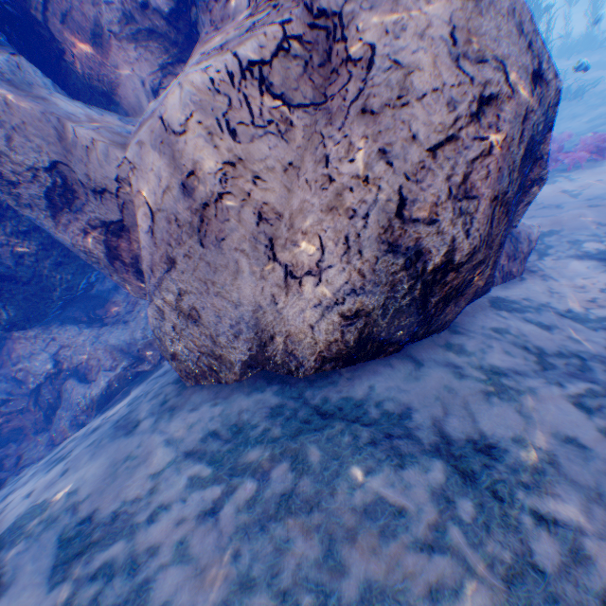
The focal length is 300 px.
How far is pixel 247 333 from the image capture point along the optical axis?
285 centimetres

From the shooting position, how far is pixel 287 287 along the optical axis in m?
2.66

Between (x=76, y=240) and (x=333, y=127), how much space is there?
11.9ft

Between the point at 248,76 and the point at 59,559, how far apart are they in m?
3.89

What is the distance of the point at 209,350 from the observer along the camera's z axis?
3.01 meters

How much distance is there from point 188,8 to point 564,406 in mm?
6209

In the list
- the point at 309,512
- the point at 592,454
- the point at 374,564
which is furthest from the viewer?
the point at 592,454

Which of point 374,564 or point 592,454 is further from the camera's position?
point 592,454

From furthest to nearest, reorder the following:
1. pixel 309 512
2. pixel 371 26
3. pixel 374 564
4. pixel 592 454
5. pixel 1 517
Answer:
pixel 1 517
pixel 371 26
pixel 592 454
pixel 309 512
pixel 374 564

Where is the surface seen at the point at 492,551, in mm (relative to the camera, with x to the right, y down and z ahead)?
(1065, 1395, 1700)

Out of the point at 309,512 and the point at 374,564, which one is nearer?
the point at 374,564

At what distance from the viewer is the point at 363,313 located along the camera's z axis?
2551mm

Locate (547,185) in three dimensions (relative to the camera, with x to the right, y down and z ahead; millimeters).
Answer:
(5797, -2792, 7176)

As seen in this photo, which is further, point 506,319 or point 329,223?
point 506,319

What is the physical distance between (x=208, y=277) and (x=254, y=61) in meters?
1.89

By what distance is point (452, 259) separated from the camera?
2420 mm

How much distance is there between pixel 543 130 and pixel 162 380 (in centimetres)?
498

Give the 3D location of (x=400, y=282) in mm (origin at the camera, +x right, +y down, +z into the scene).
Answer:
(816, -171, 2549)

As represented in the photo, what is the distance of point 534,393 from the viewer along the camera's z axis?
2.59 meters

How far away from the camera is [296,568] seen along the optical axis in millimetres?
1737

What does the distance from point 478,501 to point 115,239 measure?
178 inches

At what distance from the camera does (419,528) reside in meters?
1.81

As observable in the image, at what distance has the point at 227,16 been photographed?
346 centimetres
